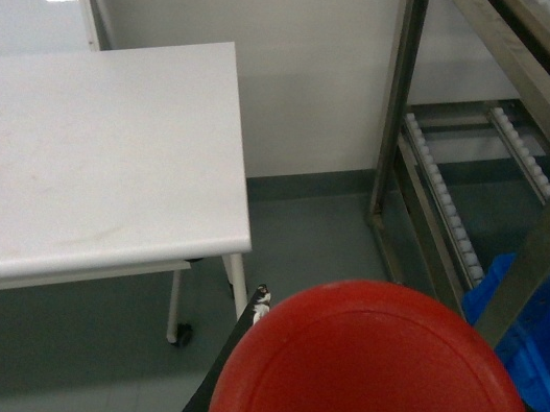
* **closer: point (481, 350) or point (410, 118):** point (481, 350)
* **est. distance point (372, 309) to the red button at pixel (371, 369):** 0.010 metres
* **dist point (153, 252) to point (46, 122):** 0.305 metres
